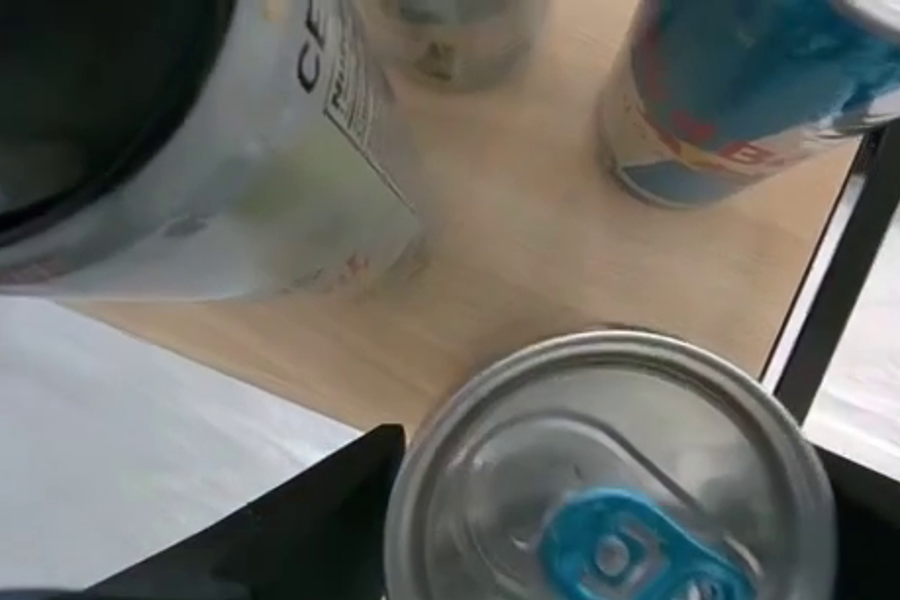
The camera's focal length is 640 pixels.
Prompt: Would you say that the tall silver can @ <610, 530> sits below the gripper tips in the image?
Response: yes

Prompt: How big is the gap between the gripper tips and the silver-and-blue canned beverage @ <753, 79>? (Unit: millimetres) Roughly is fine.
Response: 66

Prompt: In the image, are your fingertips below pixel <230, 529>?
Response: no

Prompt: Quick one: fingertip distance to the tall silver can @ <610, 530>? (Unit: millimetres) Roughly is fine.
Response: 35

